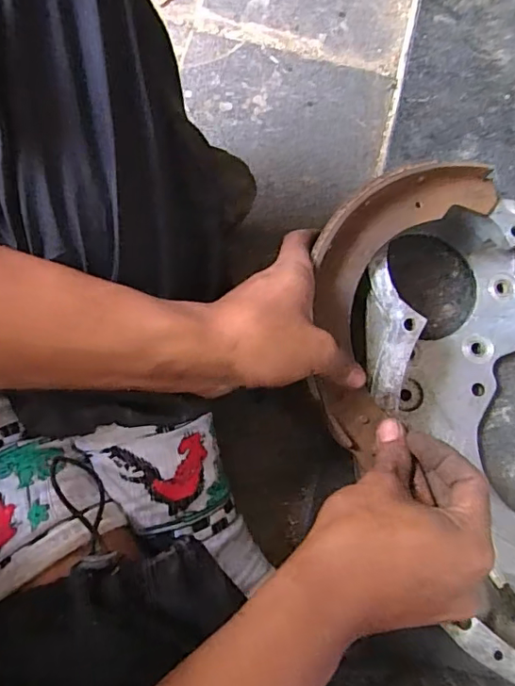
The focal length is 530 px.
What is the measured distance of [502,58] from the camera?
49.6cm

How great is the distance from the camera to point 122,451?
12.75 inches

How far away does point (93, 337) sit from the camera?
0.834ft

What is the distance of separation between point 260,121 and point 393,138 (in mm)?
122

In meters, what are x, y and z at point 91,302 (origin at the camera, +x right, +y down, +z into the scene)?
(-0.080, -0.019, 0.255)

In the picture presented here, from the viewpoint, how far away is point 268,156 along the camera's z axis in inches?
18.79

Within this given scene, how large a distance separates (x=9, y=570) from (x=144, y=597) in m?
0.083

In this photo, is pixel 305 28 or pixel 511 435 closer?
pixel 511 435

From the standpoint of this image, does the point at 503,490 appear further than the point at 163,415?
Yes

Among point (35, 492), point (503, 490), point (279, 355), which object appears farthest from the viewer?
point (503, 490)

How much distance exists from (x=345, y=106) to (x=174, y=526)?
387 mm

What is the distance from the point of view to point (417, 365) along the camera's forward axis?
430mm

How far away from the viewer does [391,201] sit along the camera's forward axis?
0.386 meters

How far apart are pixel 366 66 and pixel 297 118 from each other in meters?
0.086

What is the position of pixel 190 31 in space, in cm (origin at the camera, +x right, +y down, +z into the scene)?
(-6.4, -29.7, 50.5)

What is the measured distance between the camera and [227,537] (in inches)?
13.52

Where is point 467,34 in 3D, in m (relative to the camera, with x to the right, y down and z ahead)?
(0.198, -0.291, 0.500)

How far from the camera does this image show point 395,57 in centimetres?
49.6

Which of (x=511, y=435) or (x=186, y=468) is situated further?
(x=511, y=435)

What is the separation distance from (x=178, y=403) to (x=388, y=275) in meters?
0.183

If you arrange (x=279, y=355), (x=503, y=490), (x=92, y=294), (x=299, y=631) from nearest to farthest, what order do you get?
(x=299, y=631)
(x=92, y=294)
(x=279, y=355)
(x=503, y=490)

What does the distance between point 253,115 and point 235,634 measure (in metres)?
0.418

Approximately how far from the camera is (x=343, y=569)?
0.820 ft
